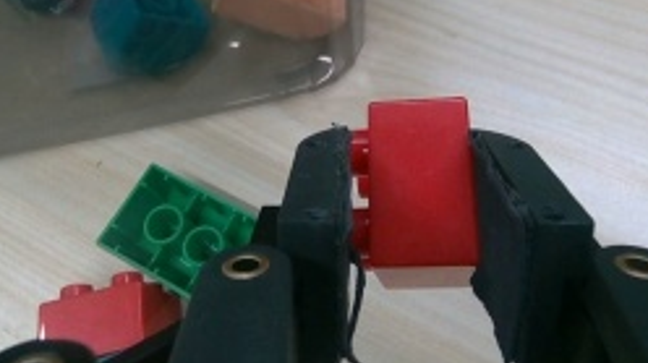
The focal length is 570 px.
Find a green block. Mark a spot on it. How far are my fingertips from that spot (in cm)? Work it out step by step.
Where the fingertips would meet: pixel (406, 181), depth ~ 11.2 cm
Green block: pixel (176, 223), depth ~ 19.2 cm
Forward = object depth - fingertip depth = 19.2 - 11.2 = 8.0 cm
Right of the fingertips ~ -7.1 cm
Down from the fingertips ~ 2.0 cm
Total distance = sqrt(forward**2 + right**2 + down**2) = sqrt(8.0**2 + (-7.1)**2 + 2.0**2) = 10.9 cm
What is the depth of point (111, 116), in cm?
22.9
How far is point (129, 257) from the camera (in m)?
0.180
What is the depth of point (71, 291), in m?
0.171
